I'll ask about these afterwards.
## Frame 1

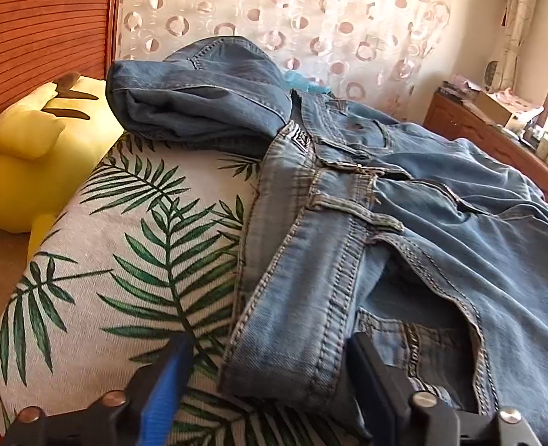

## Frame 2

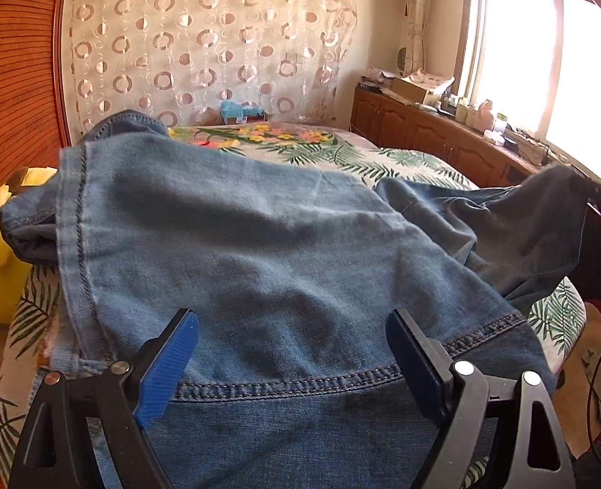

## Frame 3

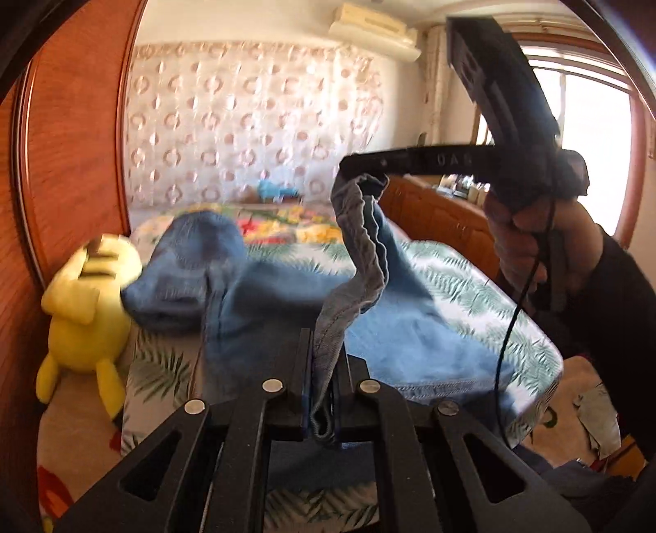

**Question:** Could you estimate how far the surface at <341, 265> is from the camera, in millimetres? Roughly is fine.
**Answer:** From the viewpoint of this photo, the surface at <341, 265> is 461 millimeters away.

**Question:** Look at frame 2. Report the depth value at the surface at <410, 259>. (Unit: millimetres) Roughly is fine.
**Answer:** The estimated depth of the surface at <410, 259> from the camera is 190 millimeters.

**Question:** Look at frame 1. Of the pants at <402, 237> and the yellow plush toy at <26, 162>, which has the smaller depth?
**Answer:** Measured from the camera, the closer of the pants at <402, 237> and the yellow plush toy at <26, 162> is the pants.

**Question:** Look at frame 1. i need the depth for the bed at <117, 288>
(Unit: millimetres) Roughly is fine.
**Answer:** The camera is separated from the bed at <117, 288> by 130 millimeters.

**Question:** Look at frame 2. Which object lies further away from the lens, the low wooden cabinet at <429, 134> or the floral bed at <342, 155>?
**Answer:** Between the floral bed at <342, 155> and the low wooden cabinet at <429, 134>, the one that lies farther from the camera is the low wooden cabinet.

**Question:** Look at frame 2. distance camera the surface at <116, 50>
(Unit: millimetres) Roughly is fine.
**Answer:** The depth at the surface at <116, 50> is 1146 millimeters.

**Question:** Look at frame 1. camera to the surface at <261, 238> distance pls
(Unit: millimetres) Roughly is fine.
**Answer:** Relative to the camera, the surface at <261, 238> sits at a depth of 167 millimeters.

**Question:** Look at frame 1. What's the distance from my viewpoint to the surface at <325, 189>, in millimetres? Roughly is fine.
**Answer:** The range from the camera to the surface at <325, 189> is 191 millimeters.

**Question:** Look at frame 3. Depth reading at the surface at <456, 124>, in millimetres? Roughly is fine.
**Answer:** The camera is separated from the surface at <456, 124> by 1723 millimeters.

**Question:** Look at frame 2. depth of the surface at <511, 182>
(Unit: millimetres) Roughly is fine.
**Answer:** The distance between the lens and the surface at <511, 182> is 1024 millimeters.

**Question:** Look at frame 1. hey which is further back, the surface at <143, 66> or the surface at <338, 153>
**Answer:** For the surface at <143, 66> versus the surface at <338, 153>, the deeper object is the surface at <338, 153>.

